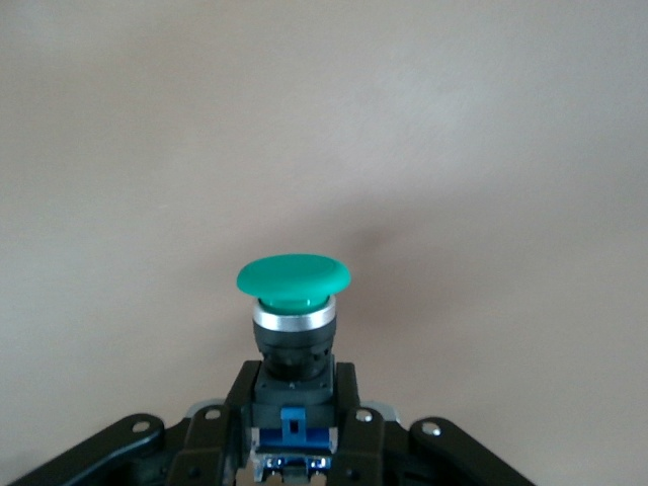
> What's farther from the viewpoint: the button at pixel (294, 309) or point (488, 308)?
point (488, 308)
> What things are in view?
Green push button, black gripper, plain pale surface
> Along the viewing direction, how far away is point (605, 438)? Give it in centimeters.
roughly 35.1 centimetres
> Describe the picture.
A black gripper holds a push button with a green mushroom-shaped cap and a silver ring in front of a plain pale surface.
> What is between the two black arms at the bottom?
A push button switch
